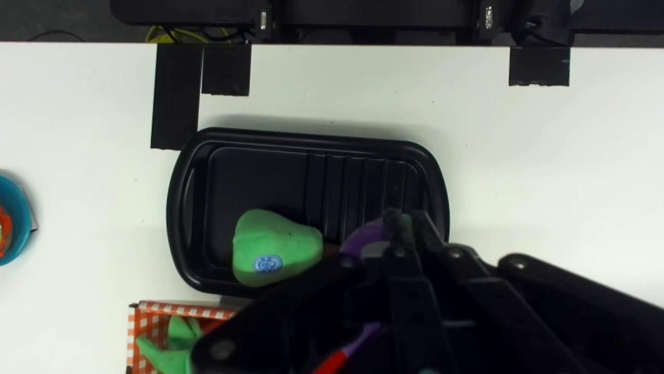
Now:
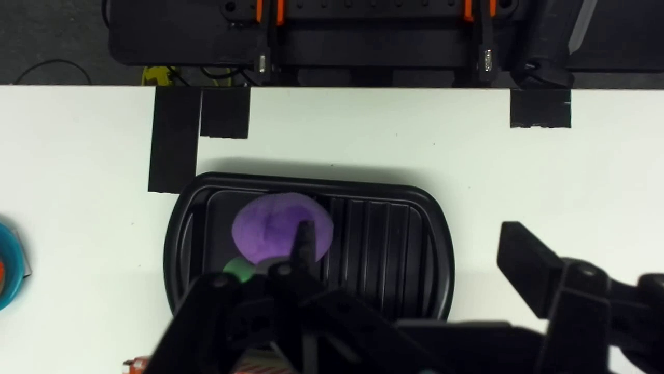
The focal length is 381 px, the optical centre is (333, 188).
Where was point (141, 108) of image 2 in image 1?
[143, 66]
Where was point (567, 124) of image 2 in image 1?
[565, 83]
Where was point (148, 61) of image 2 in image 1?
[149, 20]
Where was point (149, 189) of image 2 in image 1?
[152, 146]
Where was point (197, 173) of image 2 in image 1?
[198, 129]
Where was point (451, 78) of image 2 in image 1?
[453, 38]
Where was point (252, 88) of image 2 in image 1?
[253, 45]
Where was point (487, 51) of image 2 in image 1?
[488, 8]
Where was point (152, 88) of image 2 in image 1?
[154, 45]
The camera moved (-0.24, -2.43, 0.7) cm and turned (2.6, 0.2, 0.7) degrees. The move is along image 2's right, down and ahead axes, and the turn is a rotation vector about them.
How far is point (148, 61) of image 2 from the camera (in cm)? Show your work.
Match in image 1: (149, 20)
Lens distortion: small
Corrected for the turn = (149, 20) rotated by (-2.6, -0.2, -0.7) degrees = (149, 42)
Shift in y = 42 − 61 = -19 px
Pixels from centre = 42 − 188 = -146 px
Depth = (focal length × move down − pixels from centre × move ahead) / shift = (381 × (-2.43) − (-146) × 0.7) / (-19) = (-925.83 − (-102.2)) / (-19) = -823.63 / (-19) = 43.3 cm
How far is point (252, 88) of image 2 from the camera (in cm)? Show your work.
Match in image 1: (253, 45)
Lens distortion: small
Corrected for the turn = (253, 45) rotated by (-2.6, -0.2, -0.7) degrees = (251, 65)
Shift in y = 65 − 88 = -23 px
Pixels from centre = 65 − 188 = -123 px
Depth = (focal length × move down − pixels from centre × move ahead) / shift = (381 × (-2.43) − (-123) × 0.7) / (-23) = (-925.83 − (-86.1)) / (-23) = -839.73 / (-23) = 36.5 cm
